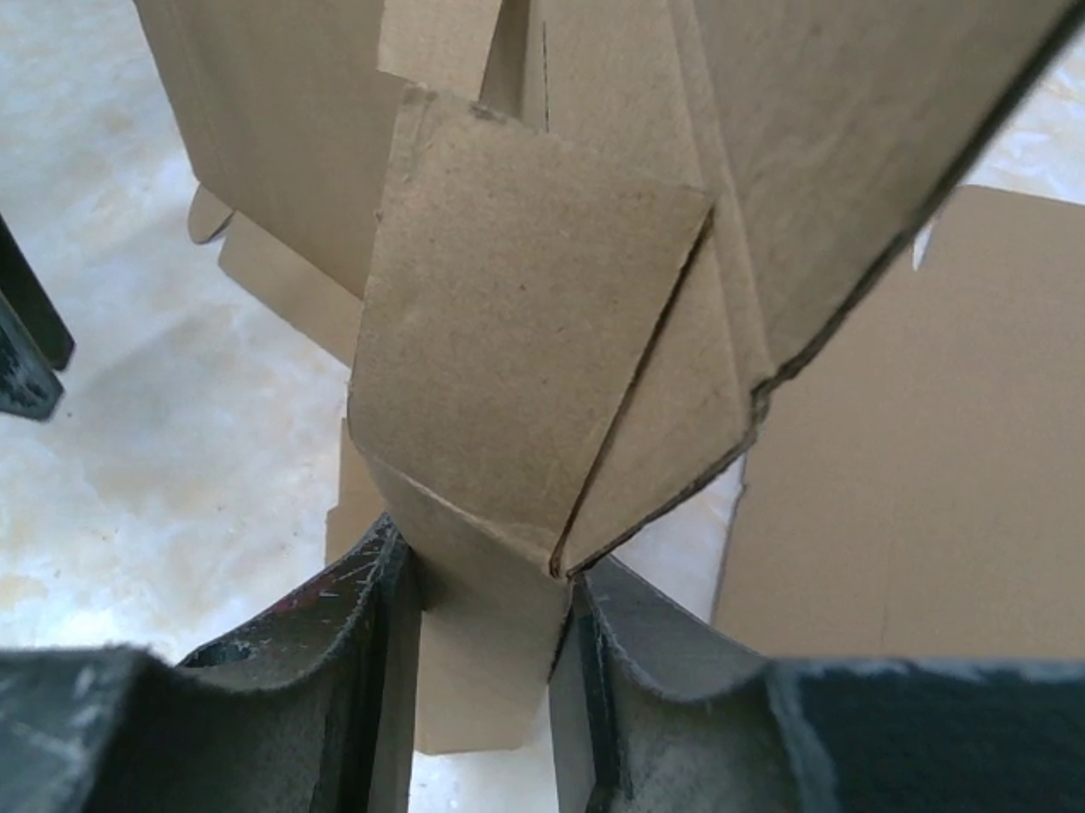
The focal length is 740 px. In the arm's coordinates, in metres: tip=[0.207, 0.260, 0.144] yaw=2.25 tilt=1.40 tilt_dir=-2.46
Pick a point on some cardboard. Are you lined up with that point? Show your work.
Cardboard: pixel (986, 506)
Spot straight below the gripper: (486, 509)
Offset right in the image ≈ 0.193 m
Offset up in the image ≈ 0.053 m
Image right, in the arm's axes = (cos(yaw), sin(yaw)) = (cos(2.25), sin(2.25)) = (-0.628, 0.778)
Image up, in the arm's axes = (-sin(yaw), cos(yaw)) = (-0.778, -0.628)
Move = offset right × image right + offset up × image up = 0.193 × (-0.628, 0.778) + 0.053 × (-0.778, -0.628) = (-0.162, 0.117) m
New position = tip + move = (0.207, 0.260) + (-0.162, 0.117) = (0.045, 0.377) m
Length of the move = √((-0.162)² + 0.117²) = 0.200 m
Lined up (within 0.02 m)? 0.200 ≥ 0.02, so no
